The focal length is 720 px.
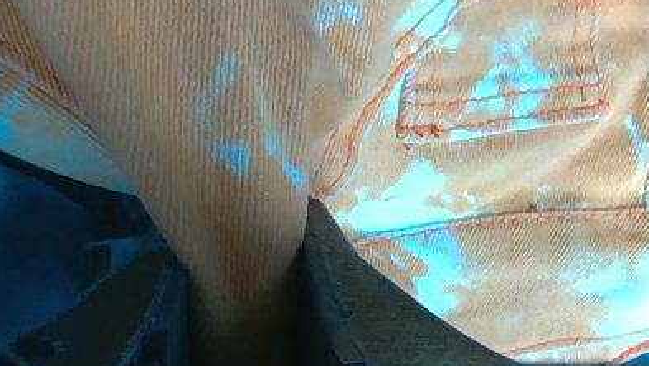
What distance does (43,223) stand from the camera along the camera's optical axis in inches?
6.86

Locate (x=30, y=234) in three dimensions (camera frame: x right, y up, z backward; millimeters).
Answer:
(-74, -13, -174)

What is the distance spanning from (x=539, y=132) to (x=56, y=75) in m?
0.116

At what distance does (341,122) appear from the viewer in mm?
143

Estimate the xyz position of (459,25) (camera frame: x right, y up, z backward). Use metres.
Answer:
(0.030, 0.036, -0.161)

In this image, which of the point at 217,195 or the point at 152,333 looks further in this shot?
the point at 217,195

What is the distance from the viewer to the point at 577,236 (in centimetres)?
19.0

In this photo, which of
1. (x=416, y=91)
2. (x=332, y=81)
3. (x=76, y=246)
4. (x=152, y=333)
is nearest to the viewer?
(x=152, y=333)

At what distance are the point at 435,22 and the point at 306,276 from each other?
0.247 ft

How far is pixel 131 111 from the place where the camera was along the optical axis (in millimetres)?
107

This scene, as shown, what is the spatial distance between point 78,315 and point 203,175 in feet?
0.107

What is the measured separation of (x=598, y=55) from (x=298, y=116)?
102mm

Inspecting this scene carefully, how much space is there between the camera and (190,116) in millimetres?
107

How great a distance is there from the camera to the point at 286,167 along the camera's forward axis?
0.114 meters

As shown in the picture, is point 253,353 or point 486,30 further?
point 486,30

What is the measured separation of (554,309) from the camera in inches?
7.51

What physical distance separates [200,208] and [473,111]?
3.23 inches

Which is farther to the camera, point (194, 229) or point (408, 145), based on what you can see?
point (408, 145)

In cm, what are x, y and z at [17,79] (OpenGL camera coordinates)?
(-5.6, 1.9, -12.4)

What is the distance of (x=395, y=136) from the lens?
0.517ft

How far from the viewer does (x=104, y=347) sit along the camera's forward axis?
7.4 cm

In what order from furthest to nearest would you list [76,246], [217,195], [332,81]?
1. [76,246]
2. [332,81]
3. [217,195]
